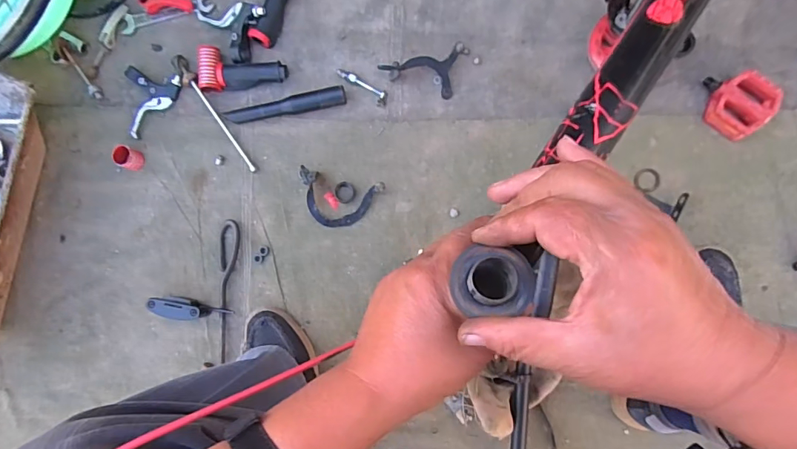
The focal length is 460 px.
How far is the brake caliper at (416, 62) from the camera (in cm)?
67.6
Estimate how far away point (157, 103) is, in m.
0.70
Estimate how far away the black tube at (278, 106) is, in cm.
70.2
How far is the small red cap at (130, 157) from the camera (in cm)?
72.1
